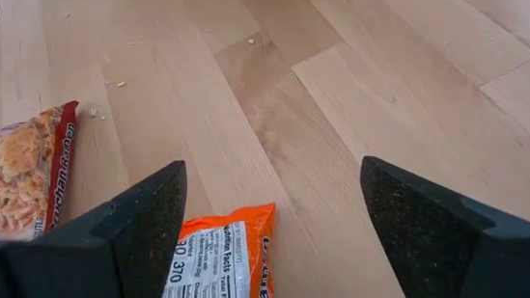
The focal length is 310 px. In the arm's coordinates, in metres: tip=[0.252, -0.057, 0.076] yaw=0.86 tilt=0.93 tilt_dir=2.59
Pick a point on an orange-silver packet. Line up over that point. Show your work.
Orange-silver packet: at (220, 259)
Where the gripper would land: (292, 236)
Gap right in the image ≈ -0.026 m
Gap up in the image ≈ -0.021 m
Image right, in the arm's axes = (cos(yaw), sin(yaw)) = (cos(0.86), sin(0.86)) = (0.652, 0.758)
Image up, in the arm's axes = (-sin(yaw), cos(yaw)) = (-0.758, 0.652)
Move = gap right × image right + gap up × image up = -0.026 × (0.652, 0.758) + (-0.021) × (-0.758, 0.652) = (-0.001, -0.033) m
Target = tip + move = (0.252, -0.057) + (-0.001, -0.033) = (0.251, -0.090) m
Length of the move = √((-0.001)² + (-0.033)²) = 0.033 m
Lined up before moving (within 0.02 m)? 0.033 ≥ 0.02, so no
